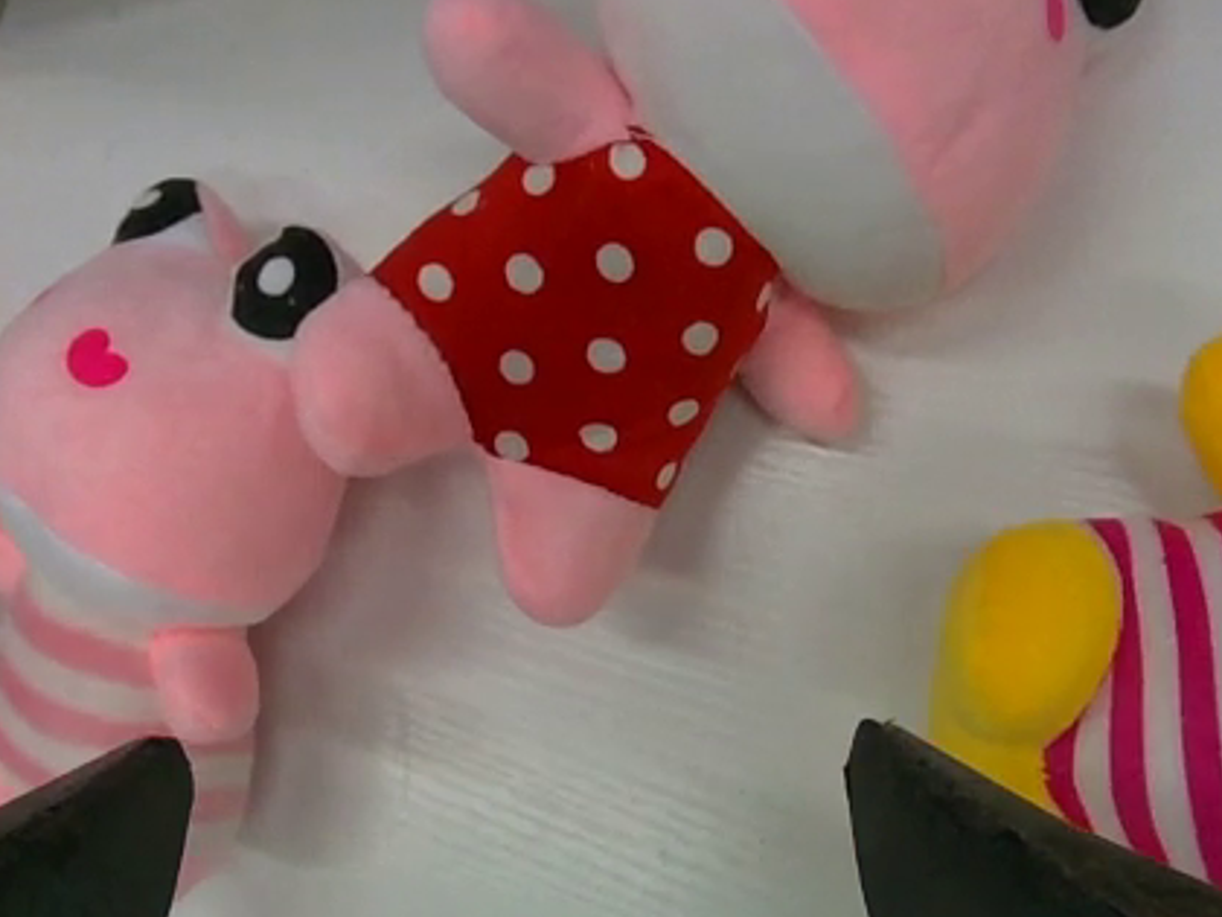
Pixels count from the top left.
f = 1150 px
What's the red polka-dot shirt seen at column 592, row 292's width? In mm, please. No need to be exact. About 72mm
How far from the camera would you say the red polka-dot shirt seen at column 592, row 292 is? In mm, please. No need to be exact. About 239mm
